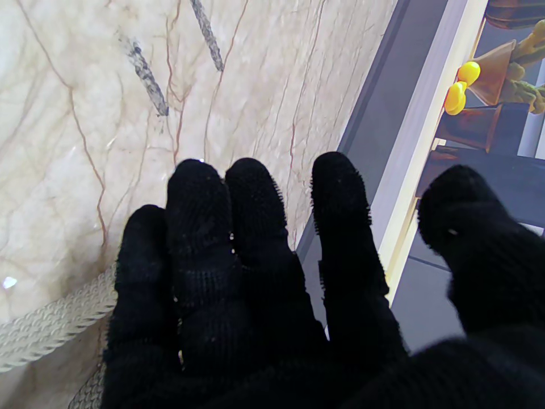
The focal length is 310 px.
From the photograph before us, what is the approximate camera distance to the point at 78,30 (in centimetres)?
13.4

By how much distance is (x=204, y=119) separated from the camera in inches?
8.50

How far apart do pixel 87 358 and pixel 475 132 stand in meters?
0.484

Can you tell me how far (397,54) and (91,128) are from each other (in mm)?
514

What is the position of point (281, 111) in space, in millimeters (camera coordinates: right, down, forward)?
(10, -93, 308)

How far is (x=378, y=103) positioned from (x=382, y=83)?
0.039m

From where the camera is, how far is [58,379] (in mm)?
176

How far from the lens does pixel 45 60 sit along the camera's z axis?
0.127 meters

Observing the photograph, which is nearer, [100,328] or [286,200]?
[100,328]

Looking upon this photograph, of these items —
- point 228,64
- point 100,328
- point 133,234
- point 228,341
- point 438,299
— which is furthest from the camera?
point 438,299

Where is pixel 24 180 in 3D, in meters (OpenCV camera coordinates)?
(-0.103, -0.010, 0.133)

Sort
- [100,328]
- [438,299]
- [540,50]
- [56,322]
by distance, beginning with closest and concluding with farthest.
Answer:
[56,322] < [100,328] < [438,299] < [540,50]

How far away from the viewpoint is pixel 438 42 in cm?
48.2

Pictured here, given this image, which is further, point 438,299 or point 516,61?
point 516,61

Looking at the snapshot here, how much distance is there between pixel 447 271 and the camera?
369mm

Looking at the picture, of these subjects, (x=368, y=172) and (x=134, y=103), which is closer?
(x=134, y=103)

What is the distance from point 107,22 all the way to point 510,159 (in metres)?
0.445

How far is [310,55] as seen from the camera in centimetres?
32.4

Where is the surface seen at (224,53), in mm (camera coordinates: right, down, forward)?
(-32, -103, 213)

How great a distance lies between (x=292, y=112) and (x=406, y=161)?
0.208 metres

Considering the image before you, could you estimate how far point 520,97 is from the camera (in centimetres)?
39.8

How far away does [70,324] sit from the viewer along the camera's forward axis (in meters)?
0.142

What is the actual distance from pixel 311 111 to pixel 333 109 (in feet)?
0.256
